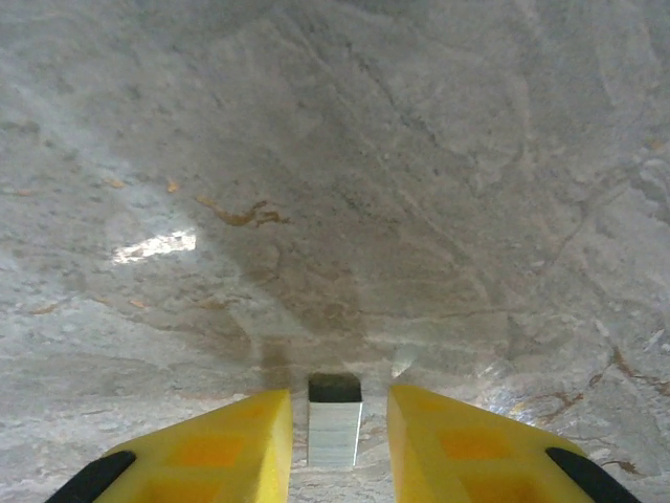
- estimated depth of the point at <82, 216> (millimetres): 71
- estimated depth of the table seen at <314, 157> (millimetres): 67
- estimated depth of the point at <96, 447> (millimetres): 107
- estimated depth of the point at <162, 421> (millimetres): 102
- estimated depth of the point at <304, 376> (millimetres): 95
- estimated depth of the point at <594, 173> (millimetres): 70
